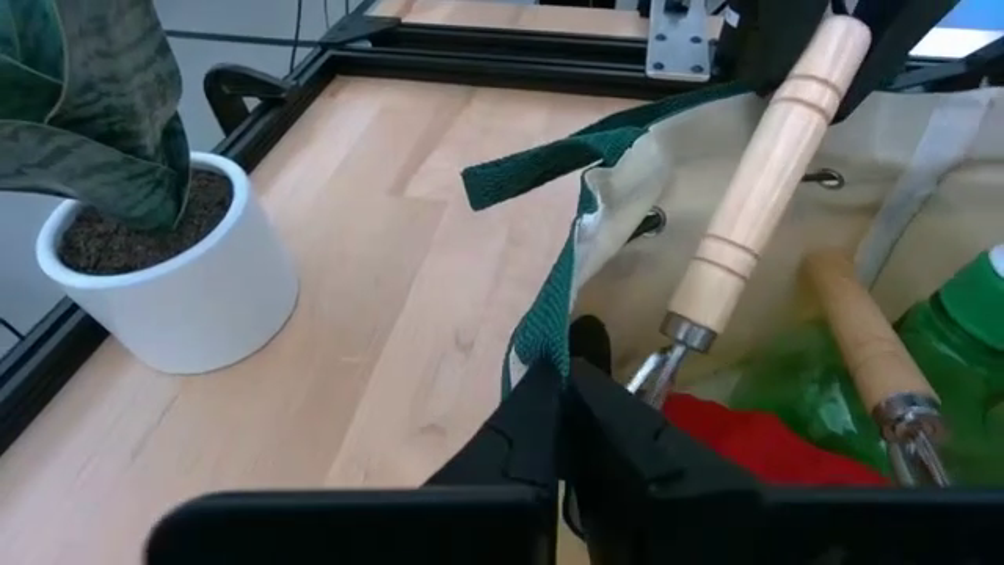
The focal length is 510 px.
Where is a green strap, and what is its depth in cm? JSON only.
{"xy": [499, 179], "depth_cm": 16.3}
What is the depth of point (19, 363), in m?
0.252
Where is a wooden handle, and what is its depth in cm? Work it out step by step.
Position in the image: (807, 99)
Endpoints: (744, 155), (797, 182)
Apparent size = √((797 - 744)² + (182 - 155)²) = 59 px
True size ≈ 1.5 cm
Distance from the camera = focal length · true size / apparent size = 510 · 1.5 / 59 = 13.0 cm
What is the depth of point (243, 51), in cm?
238.6
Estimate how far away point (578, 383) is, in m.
0.091
